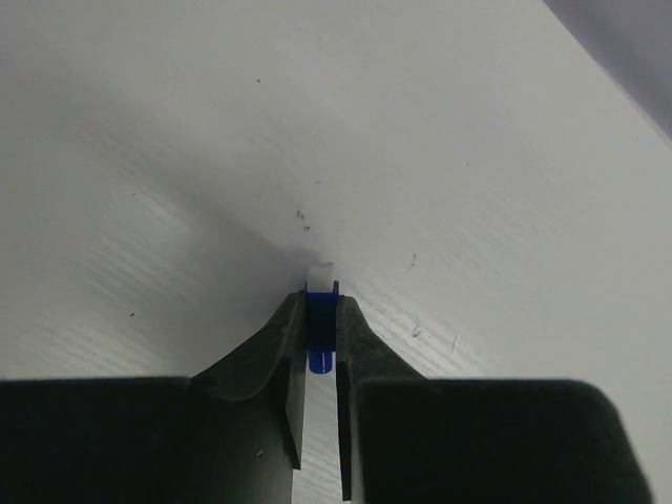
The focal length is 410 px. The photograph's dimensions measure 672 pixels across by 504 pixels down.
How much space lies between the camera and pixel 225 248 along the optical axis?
0.144 metres

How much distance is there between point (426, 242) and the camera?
0.163 meters

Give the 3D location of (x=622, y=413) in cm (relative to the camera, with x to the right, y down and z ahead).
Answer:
(14.2, 7.8, 20.3)

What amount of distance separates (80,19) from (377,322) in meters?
0.141

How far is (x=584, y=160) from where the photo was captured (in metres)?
0.178

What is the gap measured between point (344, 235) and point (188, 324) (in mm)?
64

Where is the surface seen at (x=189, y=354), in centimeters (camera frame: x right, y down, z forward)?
(-5.3, 3.4, 14.5)

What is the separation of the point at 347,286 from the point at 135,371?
8.0cm

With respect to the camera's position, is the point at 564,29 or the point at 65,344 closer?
the point at 65,344

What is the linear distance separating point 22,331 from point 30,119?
0.219 feet

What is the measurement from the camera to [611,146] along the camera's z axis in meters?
0.180

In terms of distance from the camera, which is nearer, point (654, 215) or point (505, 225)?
point (505, 225)

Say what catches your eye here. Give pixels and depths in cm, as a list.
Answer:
- small blue pen cap [320, 334]: 14.4 cm

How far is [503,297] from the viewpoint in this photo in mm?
176

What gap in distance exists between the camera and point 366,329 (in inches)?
4.17

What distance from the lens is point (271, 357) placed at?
0.088 meters

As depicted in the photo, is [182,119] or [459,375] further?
[459,375]

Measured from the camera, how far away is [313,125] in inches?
5.75
